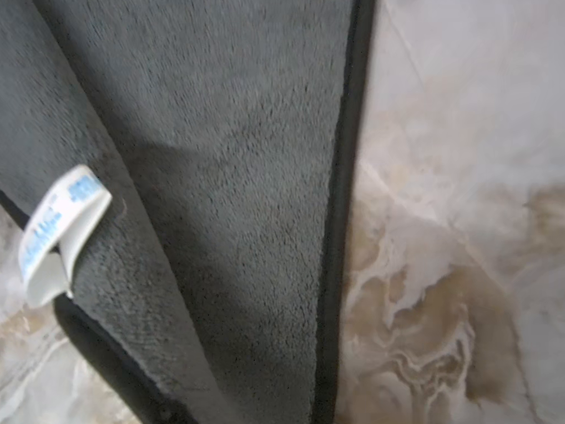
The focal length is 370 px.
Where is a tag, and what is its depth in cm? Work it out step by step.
Pixel: (71, 209)
Endpoints: (27, 223), (83, 246)
Size in the image = √((83 - 27)² + (246 - 223)²) = 61 px
True size ≈ 1.9 cm
Distance = focal length · true size / size in the image = 370 · 1.9 / 61 = 11.5 cm
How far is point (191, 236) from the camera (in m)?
0.150
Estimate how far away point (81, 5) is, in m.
0.158
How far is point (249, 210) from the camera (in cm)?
14.5
